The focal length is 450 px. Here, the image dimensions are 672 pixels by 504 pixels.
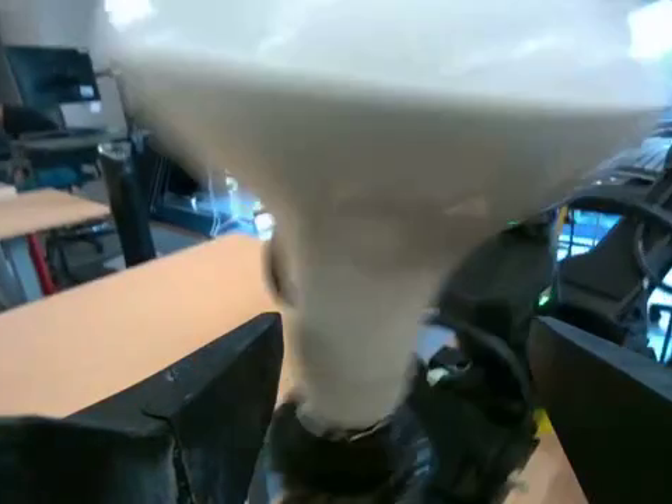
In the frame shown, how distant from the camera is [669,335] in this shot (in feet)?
1.570

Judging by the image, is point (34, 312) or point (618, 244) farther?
point (34, 312)

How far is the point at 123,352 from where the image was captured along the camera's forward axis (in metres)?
0.843

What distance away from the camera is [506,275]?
231mm

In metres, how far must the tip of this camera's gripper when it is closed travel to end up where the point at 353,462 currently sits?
0.042

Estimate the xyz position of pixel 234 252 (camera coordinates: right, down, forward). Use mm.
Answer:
(-285, 2, 1291)

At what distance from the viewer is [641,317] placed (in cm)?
29.6

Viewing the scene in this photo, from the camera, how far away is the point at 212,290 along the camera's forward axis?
1.063 m

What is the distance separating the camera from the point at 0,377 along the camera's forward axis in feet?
2.643

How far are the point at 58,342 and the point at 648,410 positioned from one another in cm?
103.8

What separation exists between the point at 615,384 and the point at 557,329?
21 mm

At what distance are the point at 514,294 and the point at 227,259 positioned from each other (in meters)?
1.095

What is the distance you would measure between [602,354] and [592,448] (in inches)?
0.64

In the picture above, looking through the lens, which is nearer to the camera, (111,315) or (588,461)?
(588,461)

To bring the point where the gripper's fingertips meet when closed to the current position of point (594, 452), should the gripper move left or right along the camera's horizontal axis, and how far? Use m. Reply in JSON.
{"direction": "right", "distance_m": 0.030}

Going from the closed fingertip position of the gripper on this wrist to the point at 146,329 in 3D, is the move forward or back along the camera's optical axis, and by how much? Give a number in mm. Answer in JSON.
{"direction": "forward", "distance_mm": 807}

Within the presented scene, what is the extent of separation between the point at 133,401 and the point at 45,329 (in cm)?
106.4

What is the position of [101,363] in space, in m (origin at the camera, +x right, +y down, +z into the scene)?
(-0.416, 0.198, 0.815)

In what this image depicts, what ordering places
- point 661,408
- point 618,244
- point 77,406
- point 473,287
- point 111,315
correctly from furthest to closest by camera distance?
point 111,315, point 77,406, point 618,244, point 473,287, point 661,408

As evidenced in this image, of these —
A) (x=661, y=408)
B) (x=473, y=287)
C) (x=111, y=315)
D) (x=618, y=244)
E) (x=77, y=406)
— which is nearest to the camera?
(x=661, y=408)

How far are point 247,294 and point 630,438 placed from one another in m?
0.985

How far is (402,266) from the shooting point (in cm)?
10.8

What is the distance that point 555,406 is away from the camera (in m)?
0.089

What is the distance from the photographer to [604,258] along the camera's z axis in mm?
324

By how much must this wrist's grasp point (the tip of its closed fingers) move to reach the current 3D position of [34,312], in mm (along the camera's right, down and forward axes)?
(-693, 117, 929)

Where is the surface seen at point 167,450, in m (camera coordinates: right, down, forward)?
(-0.022, 0.026, 0.060)

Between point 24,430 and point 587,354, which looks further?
point 587,354
